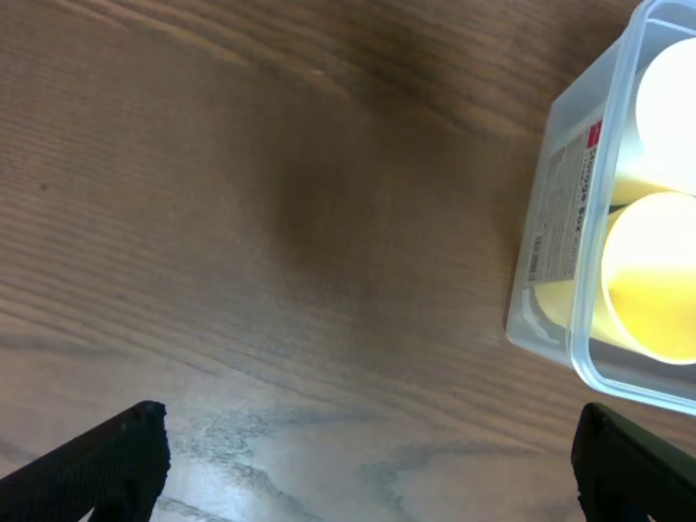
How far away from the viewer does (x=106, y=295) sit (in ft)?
0.876

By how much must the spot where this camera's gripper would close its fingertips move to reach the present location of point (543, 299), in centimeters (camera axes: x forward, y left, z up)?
(14.8, -10.0, 1.4)

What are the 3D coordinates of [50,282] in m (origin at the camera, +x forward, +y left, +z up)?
(0.265, 0.165, -0.012)

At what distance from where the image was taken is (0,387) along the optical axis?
0.847ft

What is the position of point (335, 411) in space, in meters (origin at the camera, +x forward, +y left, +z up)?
(0.274, 0.007, -0.087)

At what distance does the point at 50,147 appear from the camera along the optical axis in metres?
0.270

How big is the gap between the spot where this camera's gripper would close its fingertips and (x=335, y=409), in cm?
18.7

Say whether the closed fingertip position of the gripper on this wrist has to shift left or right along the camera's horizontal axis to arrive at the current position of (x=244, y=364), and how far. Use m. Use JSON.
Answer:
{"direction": "left", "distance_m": 0.062}

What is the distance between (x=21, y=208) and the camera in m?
0.266

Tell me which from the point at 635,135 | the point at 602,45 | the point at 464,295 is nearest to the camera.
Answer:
the point at 635,135

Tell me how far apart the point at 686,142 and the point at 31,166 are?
1.122ft

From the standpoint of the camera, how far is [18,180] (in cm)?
26.7

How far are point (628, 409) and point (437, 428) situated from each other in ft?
0.416

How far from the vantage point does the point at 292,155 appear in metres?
0.284

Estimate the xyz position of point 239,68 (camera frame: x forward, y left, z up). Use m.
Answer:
(0.285, 0.065, 0.115)

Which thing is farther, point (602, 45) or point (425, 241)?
point (602, 45)

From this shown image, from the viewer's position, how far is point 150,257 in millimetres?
271

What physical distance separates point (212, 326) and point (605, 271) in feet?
0.671

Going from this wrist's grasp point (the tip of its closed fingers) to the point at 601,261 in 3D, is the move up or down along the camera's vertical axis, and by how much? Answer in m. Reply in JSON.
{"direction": "up", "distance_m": 0.033}

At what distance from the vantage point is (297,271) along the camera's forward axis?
27.9cm

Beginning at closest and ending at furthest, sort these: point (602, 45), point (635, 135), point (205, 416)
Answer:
point (635, 135)
point (205, 416)
point (602, 45)

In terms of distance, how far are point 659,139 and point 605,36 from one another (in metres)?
0.141

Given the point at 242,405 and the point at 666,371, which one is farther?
the point at 666,371

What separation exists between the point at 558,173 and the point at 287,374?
0.628 ft

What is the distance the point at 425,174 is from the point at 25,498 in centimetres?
26.0

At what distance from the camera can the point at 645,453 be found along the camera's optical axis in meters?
0.069

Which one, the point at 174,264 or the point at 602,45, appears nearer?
the point at 174,264
